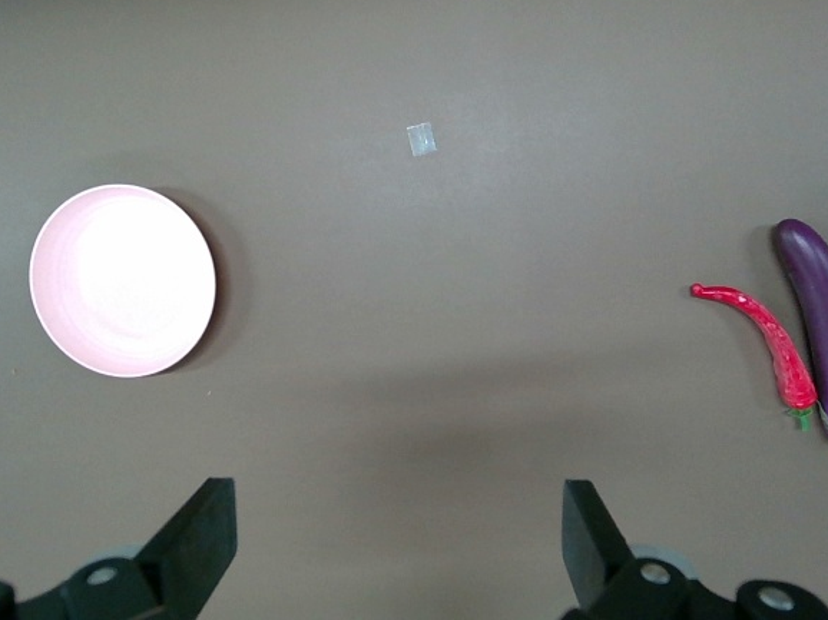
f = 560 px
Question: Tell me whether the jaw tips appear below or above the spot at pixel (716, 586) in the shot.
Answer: above

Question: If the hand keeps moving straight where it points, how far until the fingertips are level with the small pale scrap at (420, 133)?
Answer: 0.404 metres

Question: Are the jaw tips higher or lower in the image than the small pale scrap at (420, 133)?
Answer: lower

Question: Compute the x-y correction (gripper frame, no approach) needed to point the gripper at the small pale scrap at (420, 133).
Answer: 0.006 metres left / 0.175 metres up

